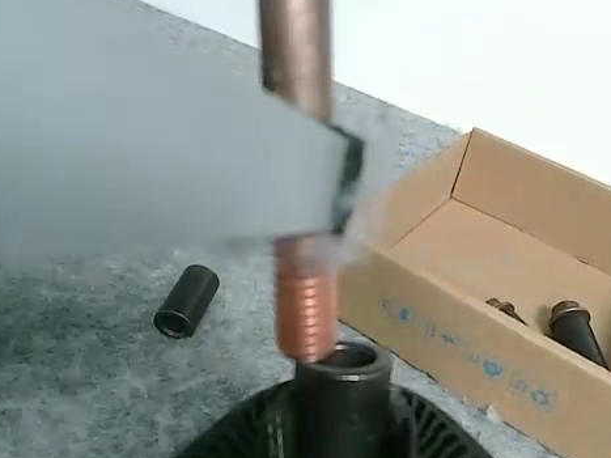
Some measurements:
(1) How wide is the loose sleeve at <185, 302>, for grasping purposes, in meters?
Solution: 0.017 meters.
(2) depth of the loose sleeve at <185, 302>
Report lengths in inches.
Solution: 10.1 inches.
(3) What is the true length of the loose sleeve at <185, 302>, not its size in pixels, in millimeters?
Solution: 37 millimeters.
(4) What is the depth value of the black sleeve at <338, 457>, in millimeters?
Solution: 110 millimeters.
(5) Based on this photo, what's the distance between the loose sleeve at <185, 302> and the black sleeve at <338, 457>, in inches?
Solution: 6.5 inches.
